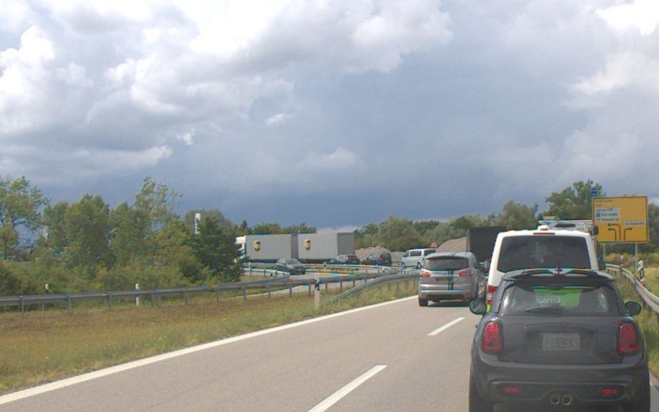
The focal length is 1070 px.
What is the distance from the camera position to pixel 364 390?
12479 mm

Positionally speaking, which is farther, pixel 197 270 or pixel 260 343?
pixel 197 270

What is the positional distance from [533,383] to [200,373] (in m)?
6.09

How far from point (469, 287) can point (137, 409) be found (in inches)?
856

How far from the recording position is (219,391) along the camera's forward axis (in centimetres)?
1265

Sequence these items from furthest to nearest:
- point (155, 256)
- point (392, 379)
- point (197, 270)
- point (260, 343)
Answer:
point (155, 256)
point (197, 270)
point (260, 343)
point (392, 379)

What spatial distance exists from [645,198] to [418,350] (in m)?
63.1

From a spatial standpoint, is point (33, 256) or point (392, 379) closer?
point (392, 379)

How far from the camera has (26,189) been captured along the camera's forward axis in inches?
2920

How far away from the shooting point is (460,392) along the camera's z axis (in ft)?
39.9

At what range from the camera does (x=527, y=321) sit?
32.2 feet

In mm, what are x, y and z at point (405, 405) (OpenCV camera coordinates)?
(794, 2001, 11177)

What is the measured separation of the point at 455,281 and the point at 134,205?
5203 cm

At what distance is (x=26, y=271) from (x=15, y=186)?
7.96m

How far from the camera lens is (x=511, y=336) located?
32.2 feet

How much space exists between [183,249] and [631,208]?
33.2m

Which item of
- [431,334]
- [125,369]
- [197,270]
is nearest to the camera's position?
[125,369]

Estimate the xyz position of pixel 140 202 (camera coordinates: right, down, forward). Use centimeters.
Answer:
(-1379, -23, 8030)

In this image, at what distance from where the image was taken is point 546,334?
9.82m

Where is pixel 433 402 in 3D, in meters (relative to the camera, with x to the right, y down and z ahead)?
(1.13, 2.02, 11.46)

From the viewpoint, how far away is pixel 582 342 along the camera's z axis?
9.73 meters

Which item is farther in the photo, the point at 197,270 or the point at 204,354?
the point at 197,270

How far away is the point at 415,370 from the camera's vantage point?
48.1 ft
